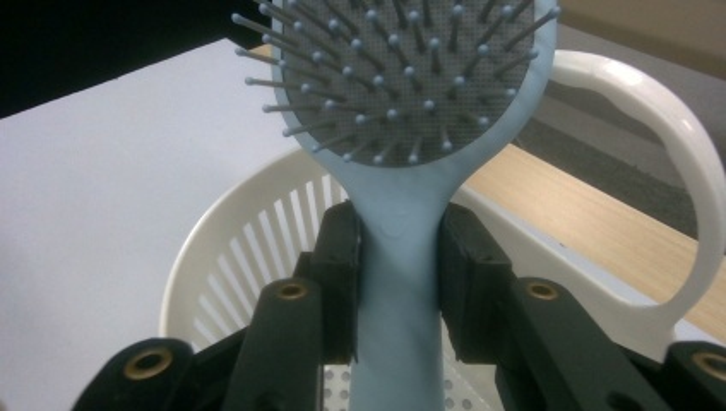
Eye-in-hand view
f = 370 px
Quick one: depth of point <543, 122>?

1557 mm

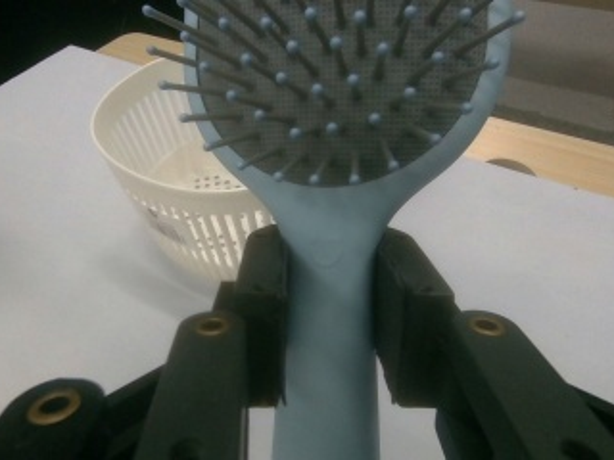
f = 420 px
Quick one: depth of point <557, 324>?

267 mm

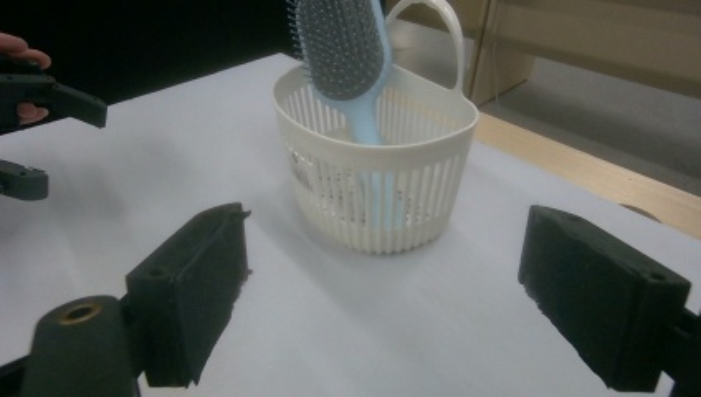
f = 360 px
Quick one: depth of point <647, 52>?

1333 mm

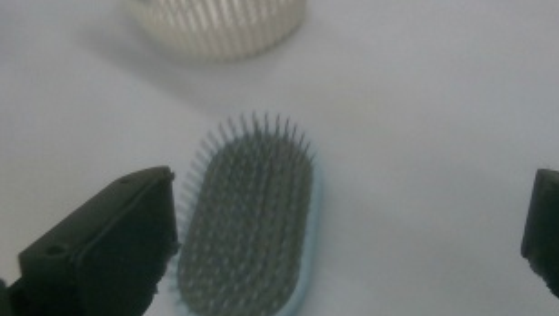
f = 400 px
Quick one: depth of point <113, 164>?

262 mm

